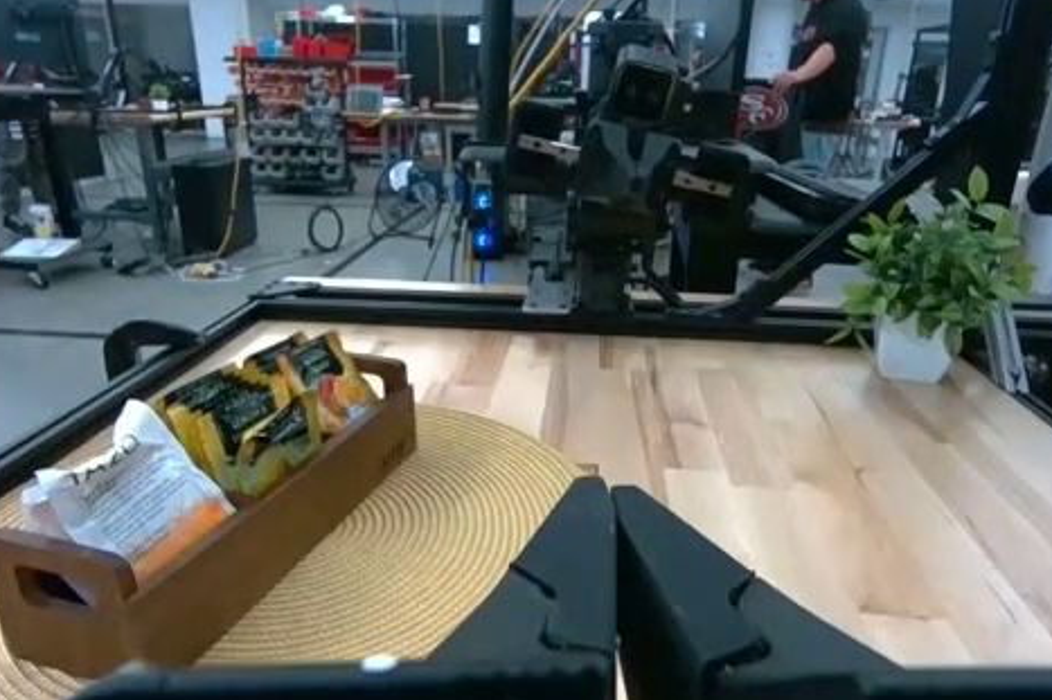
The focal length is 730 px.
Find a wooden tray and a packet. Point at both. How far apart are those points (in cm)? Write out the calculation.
Wooden tray: pixel (291, 523), depth ≈ 35.1 cm
Packet: pixel (136, 503), depth ≈ 29.5 cm
Offset in the image plane ≈ 4.7 cm
Depth offset = 35.1 - 29.5 = 5.6 cm
Distance = √(offset in the image plane² + depth offset²) = √(4.7² + 5.6²) = 7.3 cm
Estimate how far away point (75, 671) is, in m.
0.29
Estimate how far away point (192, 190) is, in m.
3.36
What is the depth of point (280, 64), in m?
3.65
